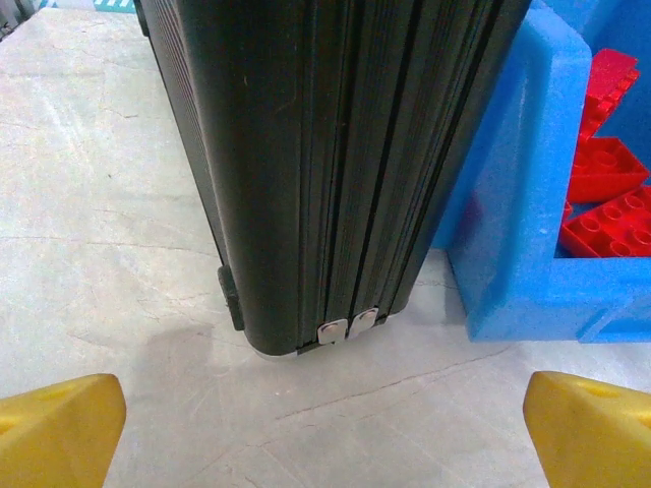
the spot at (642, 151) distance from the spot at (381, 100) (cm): 24.4
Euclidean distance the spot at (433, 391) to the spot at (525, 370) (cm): 4.1
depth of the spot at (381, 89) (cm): 7.0
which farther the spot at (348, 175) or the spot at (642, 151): spot at (642, 151)
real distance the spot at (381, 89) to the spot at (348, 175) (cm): 1.9
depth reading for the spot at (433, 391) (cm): 15.5
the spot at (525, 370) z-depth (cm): 16.2
